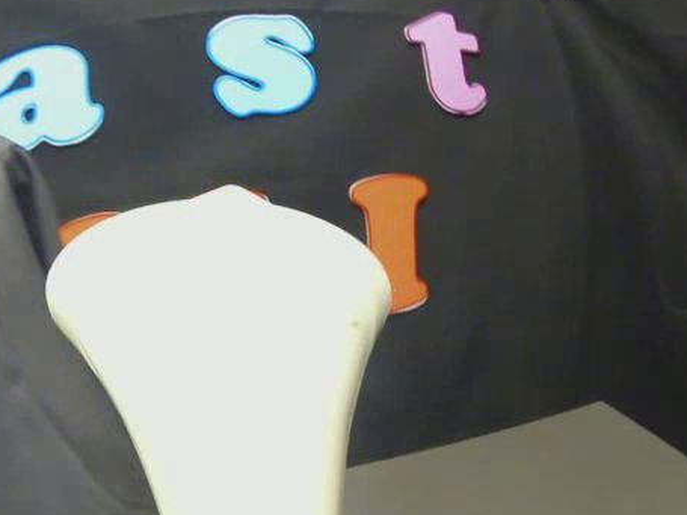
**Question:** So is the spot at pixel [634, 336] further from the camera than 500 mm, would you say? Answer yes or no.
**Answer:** Yes

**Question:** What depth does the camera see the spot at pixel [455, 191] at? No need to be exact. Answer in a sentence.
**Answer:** The distance between the lens and the spot at pixel [455, 191] is 1081 mm.

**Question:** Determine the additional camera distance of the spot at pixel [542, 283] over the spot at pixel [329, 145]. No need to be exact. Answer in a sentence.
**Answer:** The spot at pixel [542, 283] sits deeper in the scene than the spot at pixel [329, 145], by 234 mm.

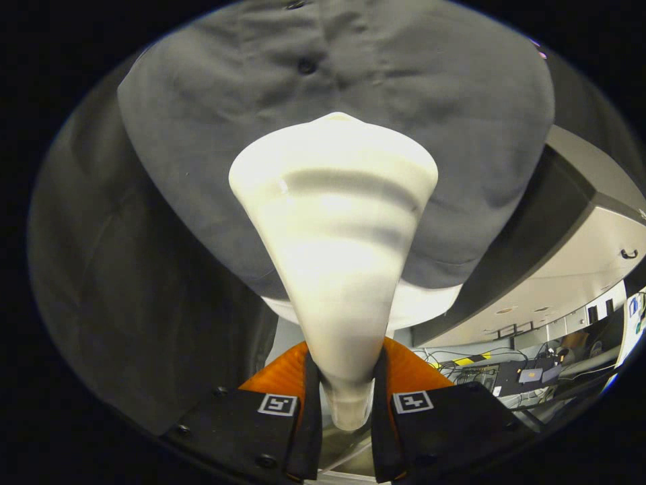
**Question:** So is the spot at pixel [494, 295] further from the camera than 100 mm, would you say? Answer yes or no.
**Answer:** Yes

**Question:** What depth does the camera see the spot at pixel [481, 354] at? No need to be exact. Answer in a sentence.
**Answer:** The distance between the lens and the spot at pixel [481, 354] is 712 mm.

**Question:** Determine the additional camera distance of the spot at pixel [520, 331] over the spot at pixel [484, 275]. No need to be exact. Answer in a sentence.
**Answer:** The spot at pixel [520, 331] sits deeper in the scene than the spot at pixel [484, 275], by 175 mm.

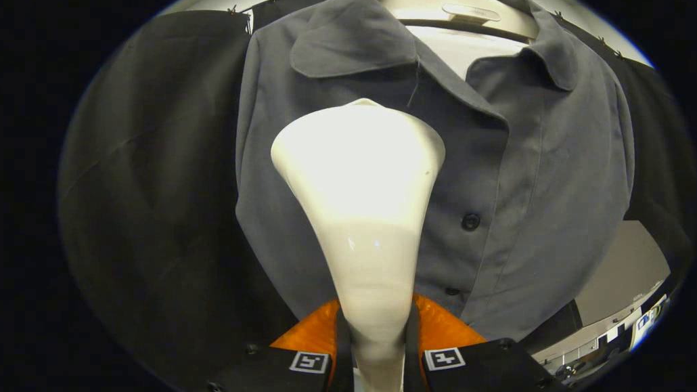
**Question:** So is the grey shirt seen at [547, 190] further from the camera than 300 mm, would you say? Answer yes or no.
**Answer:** No

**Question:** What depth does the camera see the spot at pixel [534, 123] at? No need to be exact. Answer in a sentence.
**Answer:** The distance between the lens and the spot at pixel [534, 123] is 125 mm.

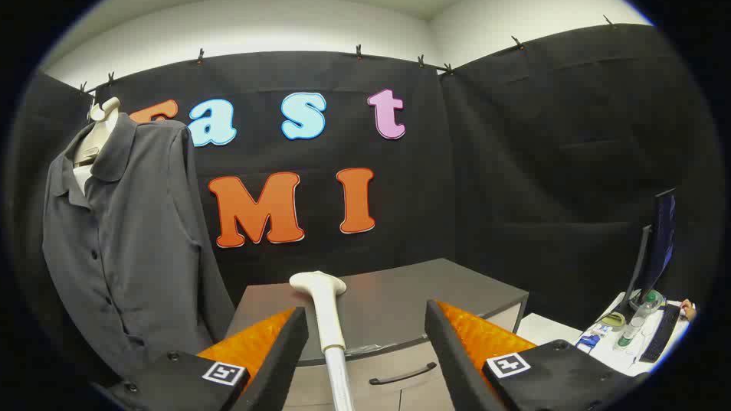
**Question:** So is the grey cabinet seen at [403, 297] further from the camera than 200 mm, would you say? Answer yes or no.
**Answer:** Yes

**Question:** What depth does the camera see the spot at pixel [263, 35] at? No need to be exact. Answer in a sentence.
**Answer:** The distance between the lens and the spot at pixel [263, 35] is 1008 mm.

